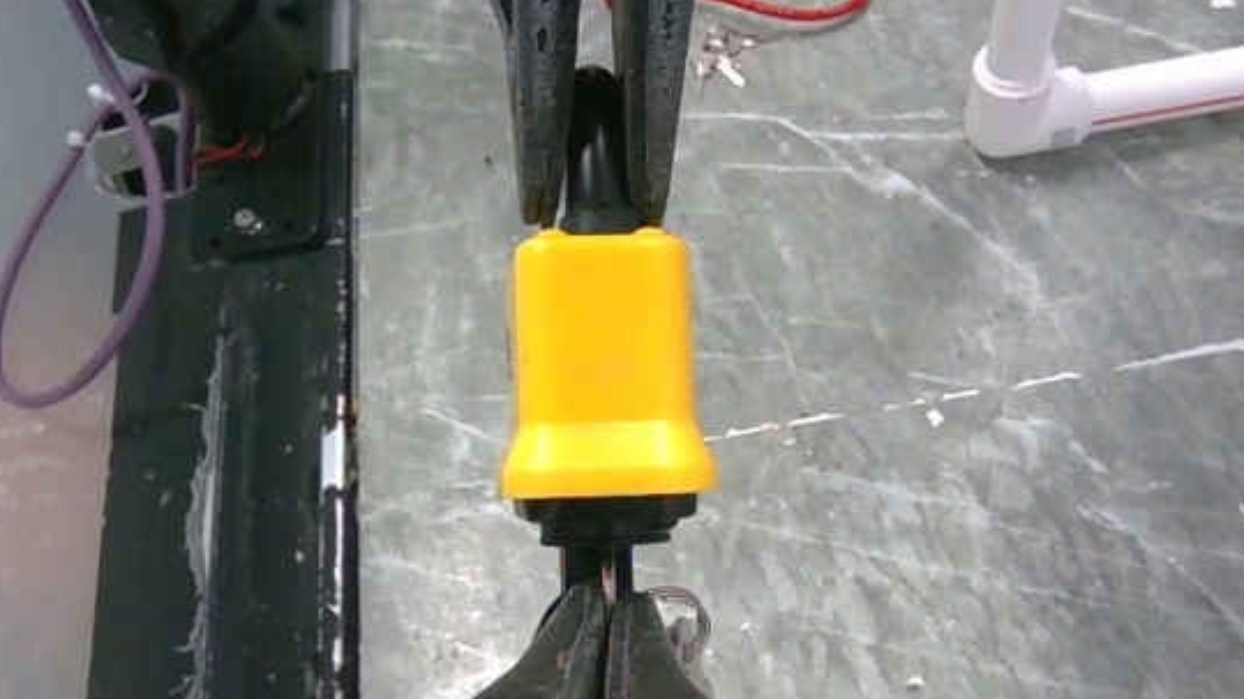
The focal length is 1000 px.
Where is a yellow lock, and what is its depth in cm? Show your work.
Pixel: (605, 441)
Edges: (602, 235), (608, 497)
Apparent size = √((608 - 602)² + (497 - 235)²) = 262 px
Real size ≈ 3.3 cm
Distance from the camera = focal length × real size / apparent size = 1000 × 3.3 / 262 = 12.6 cm
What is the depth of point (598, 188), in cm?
13.1
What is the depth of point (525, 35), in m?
0.122
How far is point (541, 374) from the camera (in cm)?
12.7
